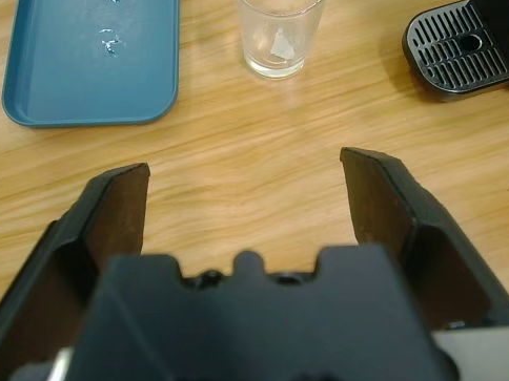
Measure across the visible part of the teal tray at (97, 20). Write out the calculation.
Actual size ≈ 17.1 cm
Opposite edges: (13, 20), (179, 22)
Apparent size = √((179 − 13)² + (22 − 20)²) = 166 px
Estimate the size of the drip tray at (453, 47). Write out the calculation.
Actual size ≈ 8.4 cm
Opposite edges: (429, 11), (475, 92)
Apparent size = √((475 − 429)² + (92 − 11)²) = 93 px
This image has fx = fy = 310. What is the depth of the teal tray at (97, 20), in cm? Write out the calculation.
Depth = focal length × actual size ÷ apparent size = 310 × 17.1 ÷ 166 = 31.9 cm
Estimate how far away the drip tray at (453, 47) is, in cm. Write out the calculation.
Depth = focal length × actual size ÷ apparent size = 310 × 8.4 ÷ 93 = 28.0 cm
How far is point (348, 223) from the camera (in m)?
0.27
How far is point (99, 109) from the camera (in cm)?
29.9
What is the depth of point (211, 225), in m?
0.27
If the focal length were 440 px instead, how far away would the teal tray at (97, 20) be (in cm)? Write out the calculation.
Depth = focal length × actual size ÷ apparent size = 440 × 17.1 ÷ 166 = 45.3 cm
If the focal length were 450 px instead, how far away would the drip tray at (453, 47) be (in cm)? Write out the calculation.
Depth = focal length × actual size ÷ apparent size = 450 × 8.4 ÷ 93 = 40.6 cm
